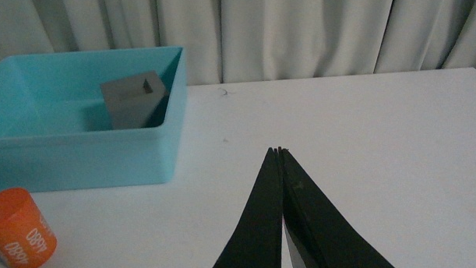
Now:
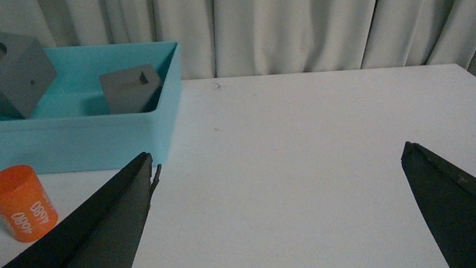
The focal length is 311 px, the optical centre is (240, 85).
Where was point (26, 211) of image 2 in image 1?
[21, 240]
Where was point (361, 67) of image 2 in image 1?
[374, 71]
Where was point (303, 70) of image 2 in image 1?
[314, 75]
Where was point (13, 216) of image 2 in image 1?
[7, 247]
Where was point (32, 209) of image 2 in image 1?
[28, 237]
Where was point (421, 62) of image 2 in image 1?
[437, 66]
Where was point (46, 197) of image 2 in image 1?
[43, 222]
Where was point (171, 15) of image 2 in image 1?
[176, 18]
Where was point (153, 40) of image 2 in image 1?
[157, 43]
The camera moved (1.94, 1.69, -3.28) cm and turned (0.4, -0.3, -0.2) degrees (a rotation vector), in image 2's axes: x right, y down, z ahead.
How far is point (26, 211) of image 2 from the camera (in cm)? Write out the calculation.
In image 1: (21, 240)
Lens distortion: small
Corrected for the turn = (21, 240) rotated by (-0.4, 0.3, 0.2) degrees = (22, 241)
Parallax in y = 241 − 211 = 30 px
Pixels from centre = 241 − 85 = 156 px
Depth = (focal length × move down − pixels from centre × move ahead) / parallax = (311 × 1.69 − 156 × (-3.28)) / 30 = (525.59 − (-511.68)) / 30 = 1037.27 / 30 = 34.6 cm
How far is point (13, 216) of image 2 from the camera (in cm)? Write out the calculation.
In image 1: (7, 247)
Lens distortion: small
Corrected for the turn = (7, 247) rotated by (-0.4, 0.3, 0.2) degrees = (8, 248)
Parallax in y = 248 − 216 = 32 px
Pixels from centre = 248 − 85 = 163 px
Depth = (focal length × move down − pixels from centre × move ahead) / parallax = (311 × 1.69 − 163 × (-3.28)) / 32 = (525.59 − (-534.64)) / 32 = 1060.23 / 32 = 33.1 cm
